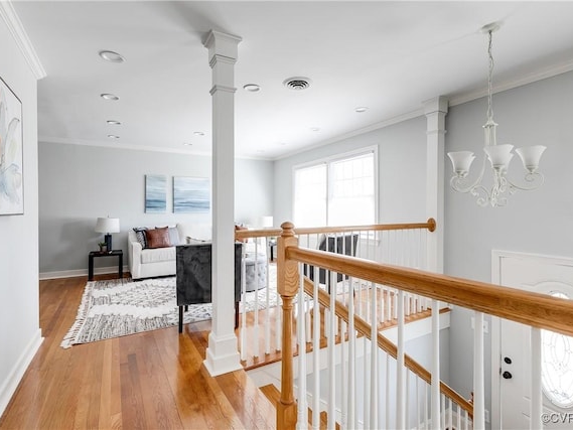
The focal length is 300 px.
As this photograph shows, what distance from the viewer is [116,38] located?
224 centimetres

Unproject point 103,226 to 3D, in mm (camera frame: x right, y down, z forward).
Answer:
(-3053, 185, 5005)

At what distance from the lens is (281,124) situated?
448 cm

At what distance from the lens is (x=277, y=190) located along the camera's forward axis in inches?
280

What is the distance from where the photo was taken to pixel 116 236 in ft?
18.4

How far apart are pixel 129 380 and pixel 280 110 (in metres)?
3.21

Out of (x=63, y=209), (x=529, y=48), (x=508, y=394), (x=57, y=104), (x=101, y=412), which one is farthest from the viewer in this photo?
(x=63, y=209)

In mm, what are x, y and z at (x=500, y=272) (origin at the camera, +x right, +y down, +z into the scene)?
(2164, 581, 3118)

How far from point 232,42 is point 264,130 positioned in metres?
2.59

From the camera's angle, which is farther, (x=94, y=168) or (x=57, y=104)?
(x=94, y=168)

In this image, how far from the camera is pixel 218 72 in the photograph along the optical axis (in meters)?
2.15

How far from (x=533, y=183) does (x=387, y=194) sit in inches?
66.7

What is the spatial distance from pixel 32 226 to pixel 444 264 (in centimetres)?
414

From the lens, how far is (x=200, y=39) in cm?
226

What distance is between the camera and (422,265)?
3.67 metres

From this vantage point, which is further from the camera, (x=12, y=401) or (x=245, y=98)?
(x=245, y=98)

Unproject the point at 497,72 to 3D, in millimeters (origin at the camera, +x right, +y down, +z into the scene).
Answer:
(1961, -1327, 2864)

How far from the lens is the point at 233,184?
225cm

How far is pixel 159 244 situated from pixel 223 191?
3552mm

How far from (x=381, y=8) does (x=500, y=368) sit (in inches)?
130

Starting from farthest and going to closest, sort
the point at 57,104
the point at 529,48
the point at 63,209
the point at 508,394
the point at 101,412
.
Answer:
the point at 63,209 > the point at 57,104 > the point at 508,394 > the point at 529,48 > the point at 101,412

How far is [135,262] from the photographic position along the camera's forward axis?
479cm

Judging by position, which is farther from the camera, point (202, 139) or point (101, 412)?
point (202, 139)
